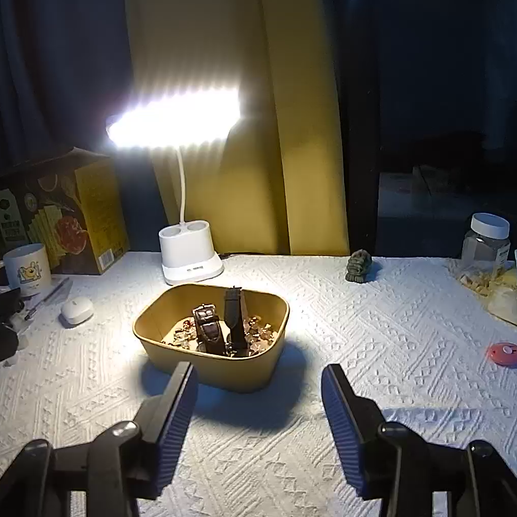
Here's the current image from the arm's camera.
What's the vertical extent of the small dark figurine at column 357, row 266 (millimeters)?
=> 34
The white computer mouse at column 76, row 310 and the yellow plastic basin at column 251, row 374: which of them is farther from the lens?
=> white computer mouse
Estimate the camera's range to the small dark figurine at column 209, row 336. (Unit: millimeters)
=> 298
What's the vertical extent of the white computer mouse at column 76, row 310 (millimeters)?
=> 27
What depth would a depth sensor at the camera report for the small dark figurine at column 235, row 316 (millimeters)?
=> 321
